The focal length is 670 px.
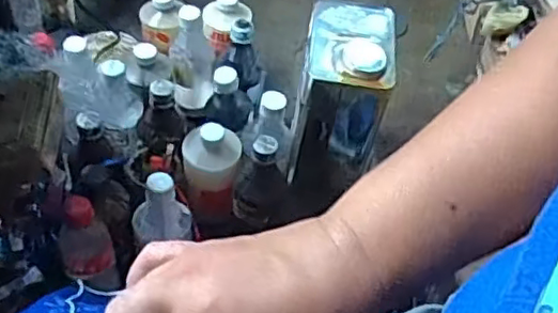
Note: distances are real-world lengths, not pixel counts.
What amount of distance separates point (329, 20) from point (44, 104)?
16.07 inches

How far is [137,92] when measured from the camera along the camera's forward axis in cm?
89.9

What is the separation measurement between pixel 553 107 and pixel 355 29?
58.0cm

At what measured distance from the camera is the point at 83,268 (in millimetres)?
731

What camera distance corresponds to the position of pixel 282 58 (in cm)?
113.1

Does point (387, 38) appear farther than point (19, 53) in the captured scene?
Yes

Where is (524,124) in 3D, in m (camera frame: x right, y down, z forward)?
(0.106, -0.014, 0.292)

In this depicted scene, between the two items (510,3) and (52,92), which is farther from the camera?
(510,3)

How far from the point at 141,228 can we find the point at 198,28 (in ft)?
1.054

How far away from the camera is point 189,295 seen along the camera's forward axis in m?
0.277

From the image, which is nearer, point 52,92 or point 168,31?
point 52,92

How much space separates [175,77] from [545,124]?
734 millimetres

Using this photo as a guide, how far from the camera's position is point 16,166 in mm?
542

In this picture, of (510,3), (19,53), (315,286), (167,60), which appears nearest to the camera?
(315,286)

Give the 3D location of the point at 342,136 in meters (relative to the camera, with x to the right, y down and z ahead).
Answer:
(0.088, -0.028, 0.936)

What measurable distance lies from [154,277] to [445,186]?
133mm

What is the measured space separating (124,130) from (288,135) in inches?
8.27

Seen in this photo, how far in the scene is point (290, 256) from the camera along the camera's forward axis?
29.2cm

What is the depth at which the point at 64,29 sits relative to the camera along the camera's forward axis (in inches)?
44.08

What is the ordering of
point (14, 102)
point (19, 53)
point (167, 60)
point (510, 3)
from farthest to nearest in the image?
point (510, 3) > point (167, 60) > point (19, 53) > point (14, 102)

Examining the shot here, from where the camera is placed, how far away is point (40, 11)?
1.097 m

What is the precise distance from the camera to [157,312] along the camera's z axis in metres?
0.283

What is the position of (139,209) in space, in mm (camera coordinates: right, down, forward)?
(-160, 61, 761)
